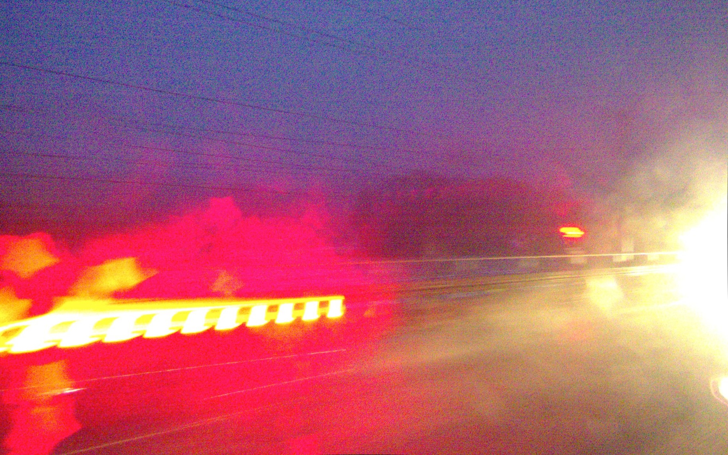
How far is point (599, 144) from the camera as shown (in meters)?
14.8

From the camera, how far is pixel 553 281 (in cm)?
1003

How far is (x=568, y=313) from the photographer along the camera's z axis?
303 inches

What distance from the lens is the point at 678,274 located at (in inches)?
552

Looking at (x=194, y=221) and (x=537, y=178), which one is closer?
(x=194, y=221)

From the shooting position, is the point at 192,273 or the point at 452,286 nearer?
the point at 192,273

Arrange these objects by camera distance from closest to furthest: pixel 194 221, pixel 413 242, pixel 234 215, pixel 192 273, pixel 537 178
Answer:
pixel 194 221 → pixel 234 215 → pixel 192 273 → pixel 537 178 → pixel 413 242

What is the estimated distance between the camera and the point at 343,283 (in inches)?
102

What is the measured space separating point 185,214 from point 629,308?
862cm

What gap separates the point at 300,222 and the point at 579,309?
8.22 meters

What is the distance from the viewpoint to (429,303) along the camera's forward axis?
8.18 m

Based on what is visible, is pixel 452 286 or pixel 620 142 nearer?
pixel 452 286

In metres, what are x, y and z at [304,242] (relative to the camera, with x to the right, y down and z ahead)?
(-0.43, 0.08, 2.57)

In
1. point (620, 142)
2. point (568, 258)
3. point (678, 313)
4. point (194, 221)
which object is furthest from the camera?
point (620, 142)

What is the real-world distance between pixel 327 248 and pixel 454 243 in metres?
78.5

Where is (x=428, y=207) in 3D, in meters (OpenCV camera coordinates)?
(4.01, -1.45, 24.35)

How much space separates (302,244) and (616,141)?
16.1 m

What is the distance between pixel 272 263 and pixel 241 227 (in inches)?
12.0

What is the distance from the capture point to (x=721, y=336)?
5.54 m

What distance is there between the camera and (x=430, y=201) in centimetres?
2458

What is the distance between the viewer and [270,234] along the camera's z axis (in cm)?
243

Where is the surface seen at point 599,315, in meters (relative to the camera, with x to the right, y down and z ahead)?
(4.43, 1.56, 7.11)

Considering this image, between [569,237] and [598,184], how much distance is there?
3620 mm
